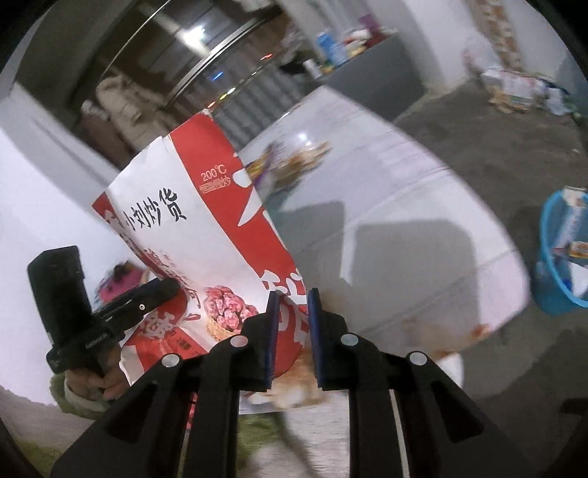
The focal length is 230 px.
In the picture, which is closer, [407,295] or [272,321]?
[272,321]

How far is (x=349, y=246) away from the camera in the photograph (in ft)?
0.597

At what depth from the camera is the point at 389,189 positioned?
0.608 ft

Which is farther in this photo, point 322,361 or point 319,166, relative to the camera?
point 319,166

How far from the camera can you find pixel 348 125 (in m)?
0.290

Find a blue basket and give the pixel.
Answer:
(559, 257)

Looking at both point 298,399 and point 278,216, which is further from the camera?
point 278,216

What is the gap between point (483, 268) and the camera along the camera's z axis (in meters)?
0.105

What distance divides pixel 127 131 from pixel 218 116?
3.301 ft

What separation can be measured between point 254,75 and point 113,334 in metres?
2.449

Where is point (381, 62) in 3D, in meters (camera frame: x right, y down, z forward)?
(0.433, -0.885, 0.780)

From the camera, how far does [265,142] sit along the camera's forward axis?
1.517ft

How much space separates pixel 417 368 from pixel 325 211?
18.1 cm

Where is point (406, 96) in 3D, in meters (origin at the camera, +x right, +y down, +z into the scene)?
(0.616, -0.793, 0.925)

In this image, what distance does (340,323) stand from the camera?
9.4 cm

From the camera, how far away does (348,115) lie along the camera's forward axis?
0.308 meters

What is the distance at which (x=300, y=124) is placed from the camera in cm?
40.1

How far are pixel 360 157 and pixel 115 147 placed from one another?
2154 mm
